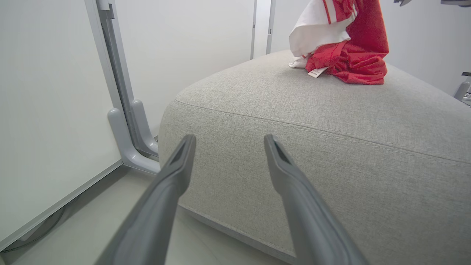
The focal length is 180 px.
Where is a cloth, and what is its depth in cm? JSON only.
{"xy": [337, 36], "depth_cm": 29.2}
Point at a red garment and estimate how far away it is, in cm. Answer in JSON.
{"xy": [352, 57], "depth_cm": 29.9}
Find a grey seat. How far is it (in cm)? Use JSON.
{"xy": [375, 139], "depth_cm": 20.2}
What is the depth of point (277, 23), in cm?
126.1
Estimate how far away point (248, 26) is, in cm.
125.9
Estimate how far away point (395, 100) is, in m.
0.24
